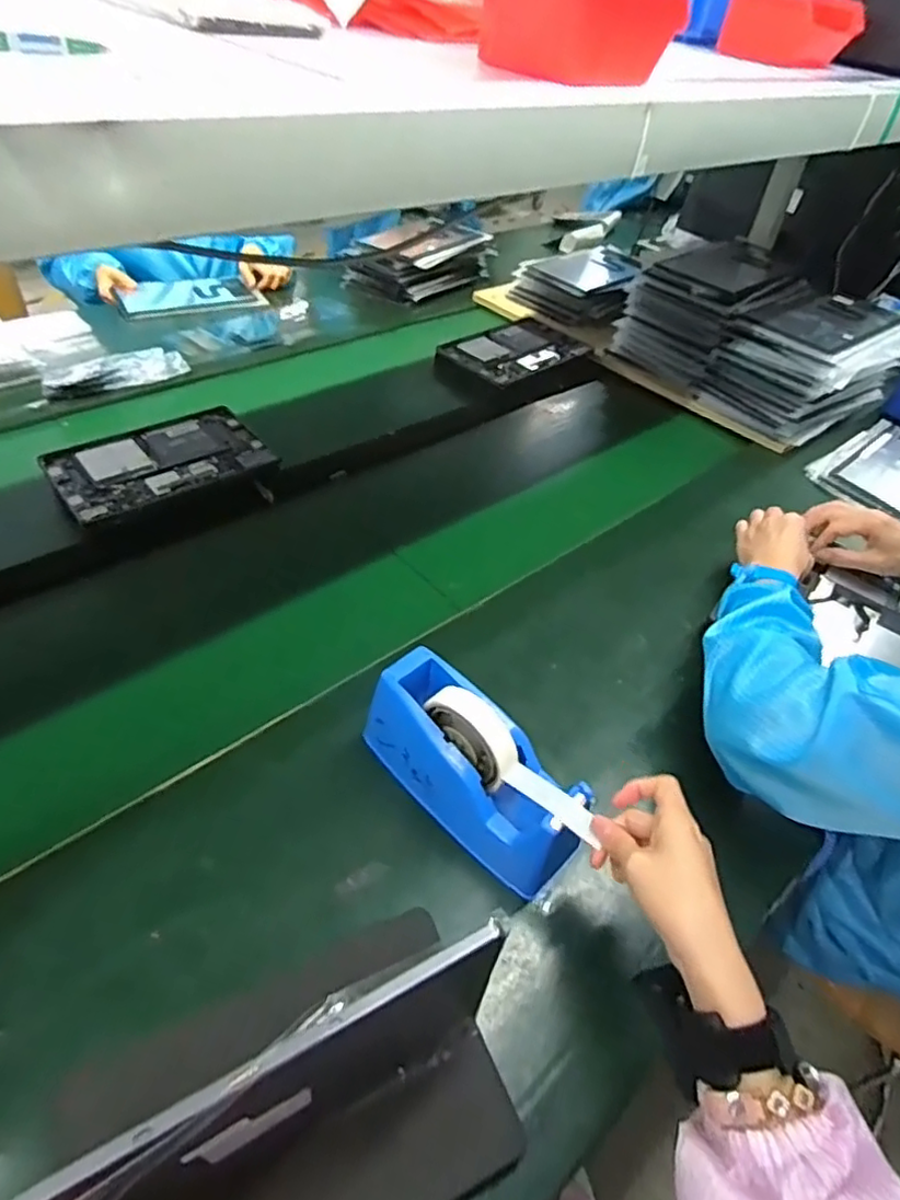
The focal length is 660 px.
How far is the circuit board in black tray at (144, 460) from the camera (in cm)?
84.7
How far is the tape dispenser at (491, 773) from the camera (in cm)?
54.7
